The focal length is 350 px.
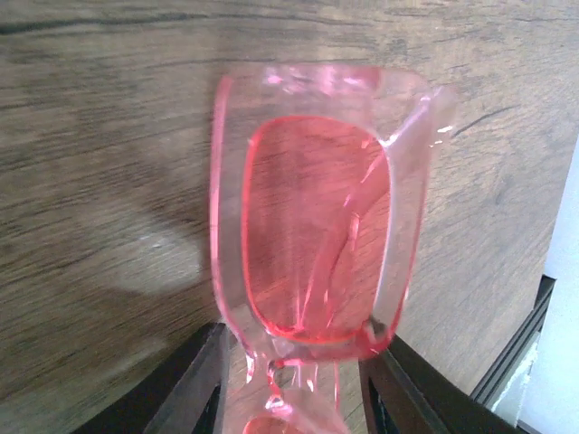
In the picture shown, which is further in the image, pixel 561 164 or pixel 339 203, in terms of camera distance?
pixel 561 164

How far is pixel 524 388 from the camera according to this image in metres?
0.475

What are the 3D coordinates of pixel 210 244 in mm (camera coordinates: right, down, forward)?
(-19, 7, 87)

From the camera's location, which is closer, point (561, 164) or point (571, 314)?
point (561, 164)

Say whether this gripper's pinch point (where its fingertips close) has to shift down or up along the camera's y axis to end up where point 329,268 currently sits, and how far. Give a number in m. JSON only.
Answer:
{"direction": "up", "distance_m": 0.018}

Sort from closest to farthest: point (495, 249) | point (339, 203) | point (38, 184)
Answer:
point (38, 184)
point (339, 203)
point (495, 249)

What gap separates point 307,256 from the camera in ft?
0.355

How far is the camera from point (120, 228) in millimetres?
72

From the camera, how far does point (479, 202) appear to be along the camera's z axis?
0.198 metres

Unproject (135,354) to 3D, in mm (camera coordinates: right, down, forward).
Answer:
(-36, 32, 82)

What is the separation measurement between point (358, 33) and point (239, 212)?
6.2 cm

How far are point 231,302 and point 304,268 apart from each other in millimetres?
25

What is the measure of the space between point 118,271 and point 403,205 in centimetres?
10.9

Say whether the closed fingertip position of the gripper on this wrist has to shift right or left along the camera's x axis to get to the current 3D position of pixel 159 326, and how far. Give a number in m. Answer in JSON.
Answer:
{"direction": "left", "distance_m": 0.032}

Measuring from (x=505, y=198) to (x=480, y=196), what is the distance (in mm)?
42

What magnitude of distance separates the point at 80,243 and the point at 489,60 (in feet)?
0.581

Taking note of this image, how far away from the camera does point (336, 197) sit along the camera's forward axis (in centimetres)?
11.1

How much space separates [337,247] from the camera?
11.7 cm

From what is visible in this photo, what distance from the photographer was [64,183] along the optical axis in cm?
6.3

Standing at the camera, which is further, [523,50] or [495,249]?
[495,249]

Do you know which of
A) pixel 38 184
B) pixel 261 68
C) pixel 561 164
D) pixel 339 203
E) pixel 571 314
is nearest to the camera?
pixel 38 184

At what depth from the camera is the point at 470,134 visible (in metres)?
0.166

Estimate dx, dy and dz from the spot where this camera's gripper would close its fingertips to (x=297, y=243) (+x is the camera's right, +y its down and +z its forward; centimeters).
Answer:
(0.1, -2.7, 0.9)

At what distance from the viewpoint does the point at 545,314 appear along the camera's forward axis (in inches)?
17.19

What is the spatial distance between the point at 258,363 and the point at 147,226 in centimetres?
5.8

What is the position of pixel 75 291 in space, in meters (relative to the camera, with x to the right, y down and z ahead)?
(-0.042, 0.015, 0.069)

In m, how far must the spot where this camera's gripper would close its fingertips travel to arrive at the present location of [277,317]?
0.013
